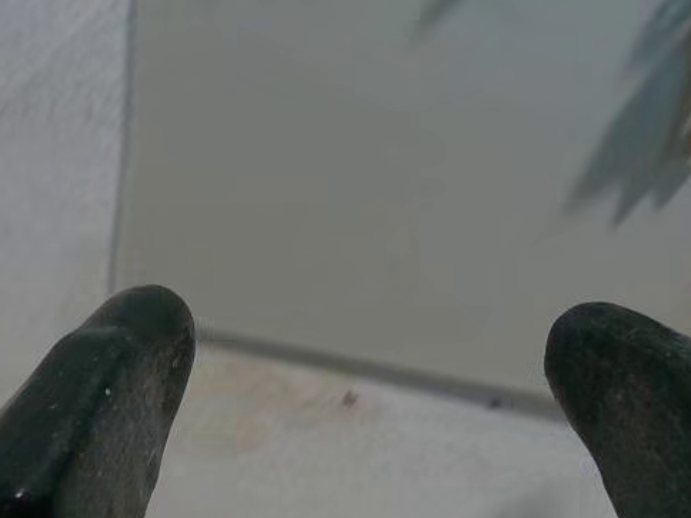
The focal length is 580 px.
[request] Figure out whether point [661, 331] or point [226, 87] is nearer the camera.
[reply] Of point [226, 87] and point [661, 331], the camera is closer to point [661, 331].
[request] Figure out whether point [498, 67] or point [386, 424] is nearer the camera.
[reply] Of point [386, 424] and point [498, 67], the camera is closer to point [498, 67].
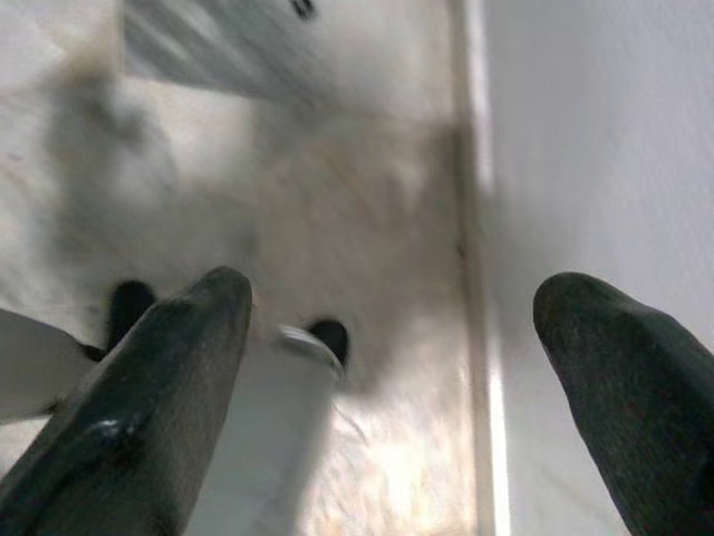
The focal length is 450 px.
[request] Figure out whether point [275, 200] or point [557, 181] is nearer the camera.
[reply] Of point [557, 181] and point [275, 200], the camera is closer to point [557, 181].
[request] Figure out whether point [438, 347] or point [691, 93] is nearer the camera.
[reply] Of point [691, 93] and point [438, 347], the camera is closer to point [691, 93].
